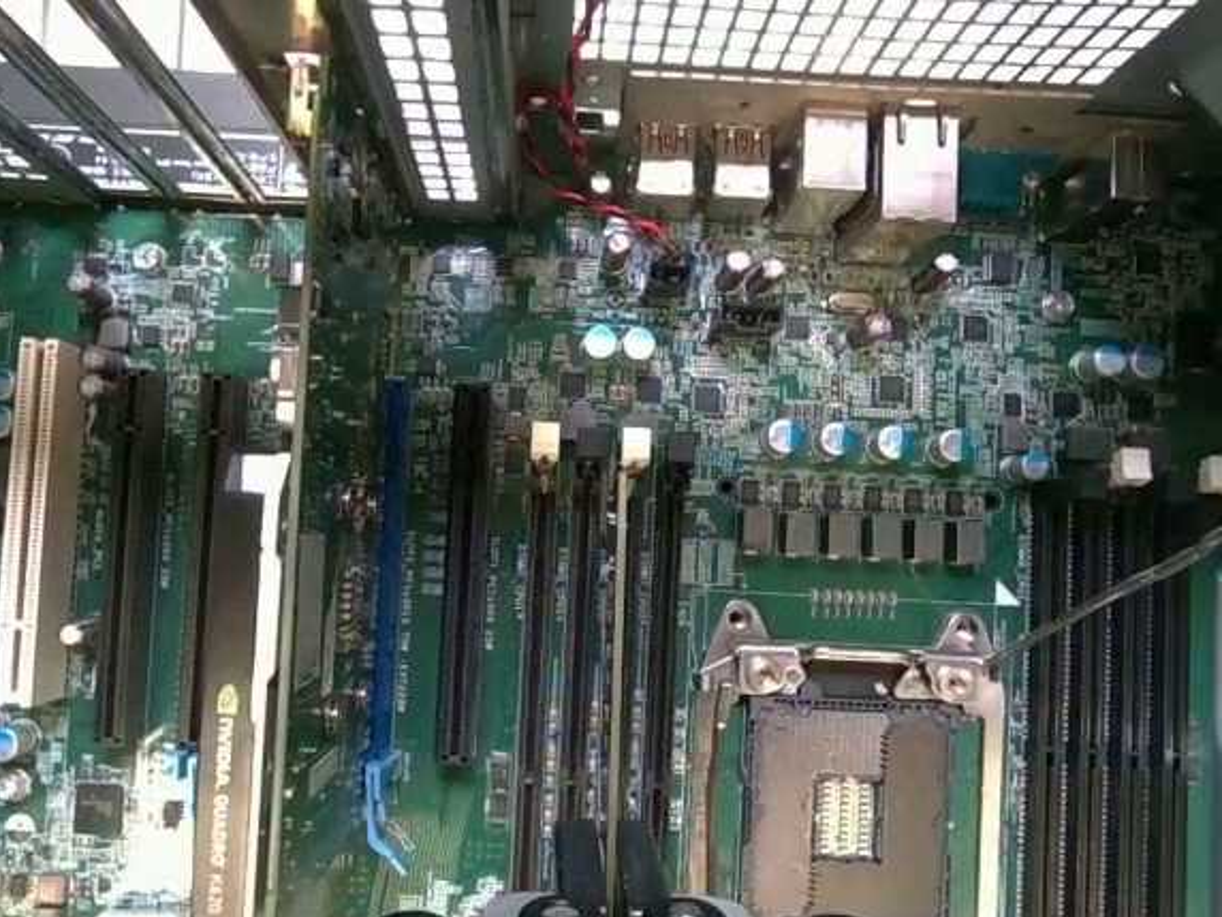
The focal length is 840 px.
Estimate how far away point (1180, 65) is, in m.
0.16
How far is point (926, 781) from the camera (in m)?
0.20
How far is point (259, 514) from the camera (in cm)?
13.8
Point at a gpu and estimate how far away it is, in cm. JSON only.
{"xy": [240, 708], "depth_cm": 13.6}
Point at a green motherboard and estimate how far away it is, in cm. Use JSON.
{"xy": [859, 321], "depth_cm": 20.3}
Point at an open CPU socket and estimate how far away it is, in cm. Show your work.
Pixel: (842, 802)
Edge pixels: (690, 772), (1000, 788)
Apparent span = √((1000 - 690)² + (788 - 772)²) = 310 px
Physical span ≈ 7.6 cm
Depth = focal length · physical span / apparent span = 840 · 7.6 / 310 = 20.6 cm
